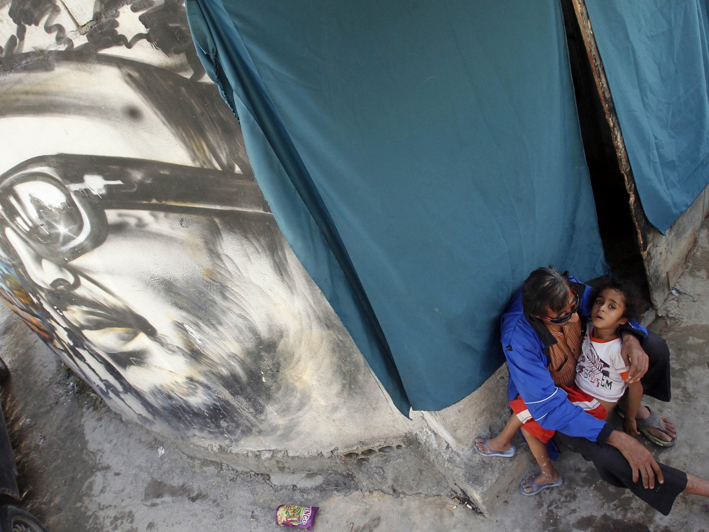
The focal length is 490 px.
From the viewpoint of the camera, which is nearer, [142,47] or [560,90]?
[142,47]

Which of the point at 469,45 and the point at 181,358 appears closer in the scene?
the point at 469,45

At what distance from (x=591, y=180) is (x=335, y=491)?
9.72 feet

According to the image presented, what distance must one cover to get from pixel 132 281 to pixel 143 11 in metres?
1.35

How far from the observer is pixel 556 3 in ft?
6.75

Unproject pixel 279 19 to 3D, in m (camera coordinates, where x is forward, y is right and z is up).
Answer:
(1.48, -0.23, 0.74)

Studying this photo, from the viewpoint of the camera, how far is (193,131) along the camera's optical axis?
1982 mm

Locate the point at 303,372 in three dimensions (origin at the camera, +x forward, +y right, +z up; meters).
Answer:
(2.65, -0.28, -0.57)

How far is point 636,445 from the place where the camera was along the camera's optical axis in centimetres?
216

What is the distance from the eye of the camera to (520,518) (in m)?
2.60

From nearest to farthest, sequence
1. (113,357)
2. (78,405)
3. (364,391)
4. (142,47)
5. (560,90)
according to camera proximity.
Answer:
(142,47)
(560,90)
(364,391)
(113,357)
(78,405)

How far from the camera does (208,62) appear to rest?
4.82ft

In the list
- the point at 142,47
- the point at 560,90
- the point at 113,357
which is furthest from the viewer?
the point at 113,357

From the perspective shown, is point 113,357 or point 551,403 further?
point 113,357

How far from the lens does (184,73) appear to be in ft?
6.08

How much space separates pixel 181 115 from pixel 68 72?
1.61ft

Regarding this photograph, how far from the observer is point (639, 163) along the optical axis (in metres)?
2.64

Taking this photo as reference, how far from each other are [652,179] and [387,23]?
6.22 feet

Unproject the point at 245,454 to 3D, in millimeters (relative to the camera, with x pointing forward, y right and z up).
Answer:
(3292, -730, -1262)

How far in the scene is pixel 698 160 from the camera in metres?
3.18

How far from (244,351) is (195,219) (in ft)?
2.68

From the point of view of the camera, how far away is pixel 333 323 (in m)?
2.38

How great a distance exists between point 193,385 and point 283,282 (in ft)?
3.82
